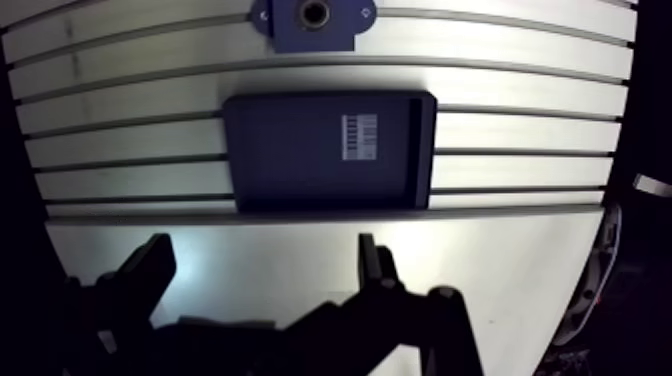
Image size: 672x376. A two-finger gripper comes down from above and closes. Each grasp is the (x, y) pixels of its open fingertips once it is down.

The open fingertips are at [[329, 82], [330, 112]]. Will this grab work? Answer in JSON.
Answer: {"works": true}

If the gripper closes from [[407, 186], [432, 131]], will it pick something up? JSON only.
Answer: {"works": false, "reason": "too_narrow"}

